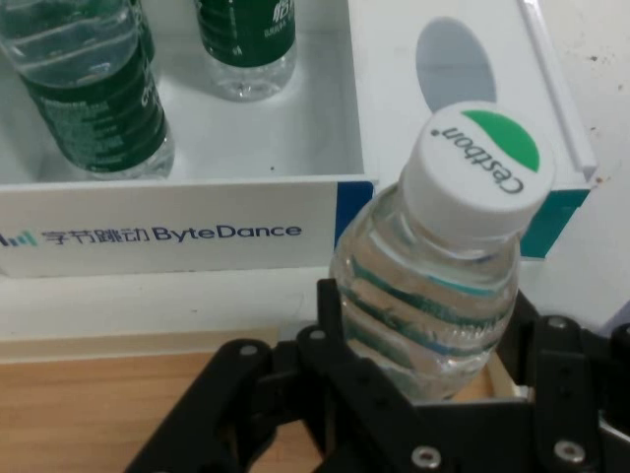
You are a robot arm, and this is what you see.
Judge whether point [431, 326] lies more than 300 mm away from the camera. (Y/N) N.
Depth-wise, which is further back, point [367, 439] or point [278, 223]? Point [278, 223].
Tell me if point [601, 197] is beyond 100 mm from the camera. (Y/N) Y.
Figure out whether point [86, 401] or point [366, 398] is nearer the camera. Point [366, 398].
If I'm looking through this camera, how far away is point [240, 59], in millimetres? 363 mm.
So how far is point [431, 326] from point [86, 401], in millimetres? 203 mm.
